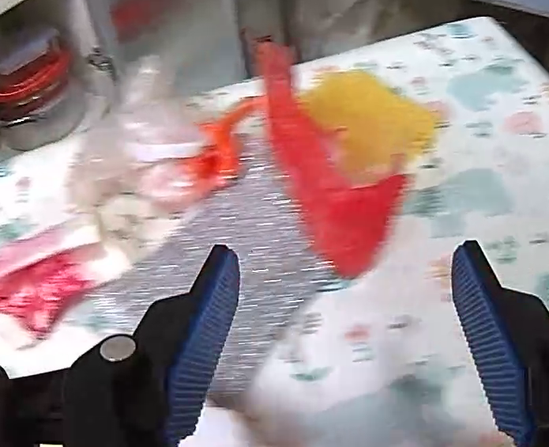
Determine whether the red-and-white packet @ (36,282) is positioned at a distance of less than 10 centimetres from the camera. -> Nope.
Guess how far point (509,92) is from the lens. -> It's 29.8 centimetres away.
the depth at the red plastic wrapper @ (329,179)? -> The red plastic wrapper @ (329,179) sits about 20.3 centimetres away.
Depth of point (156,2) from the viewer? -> Estimated at 74.2 centimetres.
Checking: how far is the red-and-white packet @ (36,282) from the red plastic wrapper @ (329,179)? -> About 15.2 centimetres apart.
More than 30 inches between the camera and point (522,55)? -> Nope.
